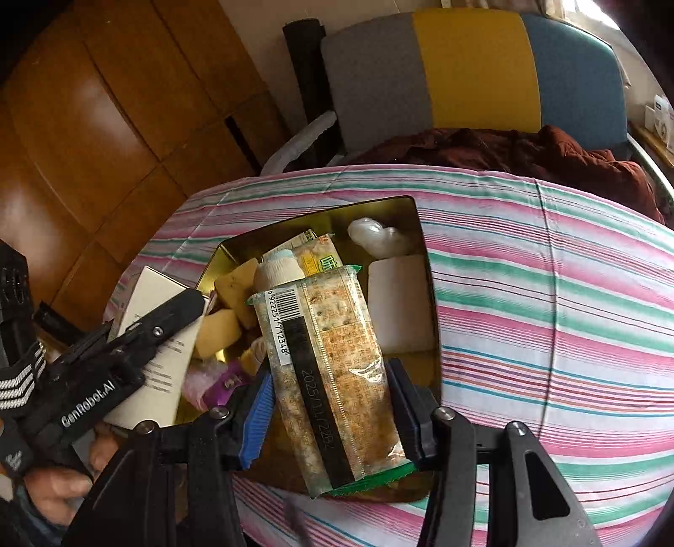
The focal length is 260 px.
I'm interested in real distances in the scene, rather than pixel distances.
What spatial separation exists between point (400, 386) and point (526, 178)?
40.4 centimetres

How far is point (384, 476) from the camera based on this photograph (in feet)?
0.30

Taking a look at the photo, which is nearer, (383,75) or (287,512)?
(287,512)

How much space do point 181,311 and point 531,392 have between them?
258mm

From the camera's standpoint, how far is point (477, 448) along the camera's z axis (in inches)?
2.48

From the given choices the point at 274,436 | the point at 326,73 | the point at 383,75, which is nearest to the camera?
the point at 274,436

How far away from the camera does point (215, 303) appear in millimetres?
303

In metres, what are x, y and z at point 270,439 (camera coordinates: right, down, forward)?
(-0.056, 0.135, 0.208)

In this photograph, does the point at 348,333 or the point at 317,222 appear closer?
the point at 348,333

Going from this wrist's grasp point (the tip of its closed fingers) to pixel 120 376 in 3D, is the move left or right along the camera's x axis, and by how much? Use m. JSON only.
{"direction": "left", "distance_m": 0.088}

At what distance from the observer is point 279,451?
0.20 meters

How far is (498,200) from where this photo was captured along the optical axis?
0.913ft

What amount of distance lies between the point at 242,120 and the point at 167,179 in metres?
0.50

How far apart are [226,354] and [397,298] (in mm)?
194

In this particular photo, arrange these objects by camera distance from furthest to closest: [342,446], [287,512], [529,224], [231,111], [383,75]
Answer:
1. [231,111]
2. [383,75]
3. [529,224]
4. [287,512]
5. [342,446]

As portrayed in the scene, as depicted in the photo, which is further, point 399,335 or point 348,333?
point 399,335

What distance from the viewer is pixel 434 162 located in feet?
1.61

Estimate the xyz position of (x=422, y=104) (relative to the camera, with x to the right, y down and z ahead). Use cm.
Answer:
(30.4, -62.9, 64.9)

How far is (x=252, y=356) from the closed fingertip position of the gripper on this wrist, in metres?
0.10

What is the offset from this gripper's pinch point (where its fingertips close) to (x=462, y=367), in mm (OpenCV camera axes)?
(107, 25, 59)

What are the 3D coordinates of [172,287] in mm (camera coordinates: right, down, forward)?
(-95, -4, 134)

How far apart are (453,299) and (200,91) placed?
1246 mm

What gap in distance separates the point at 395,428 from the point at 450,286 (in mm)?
178

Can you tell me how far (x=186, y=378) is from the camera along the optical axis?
23.2cm

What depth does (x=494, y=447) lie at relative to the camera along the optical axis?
0.202 feet

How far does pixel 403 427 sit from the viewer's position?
0.272ft

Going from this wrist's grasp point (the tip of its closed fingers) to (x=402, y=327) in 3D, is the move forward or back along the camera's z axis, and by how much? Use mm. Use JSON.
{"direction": "forward", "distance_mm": 81}
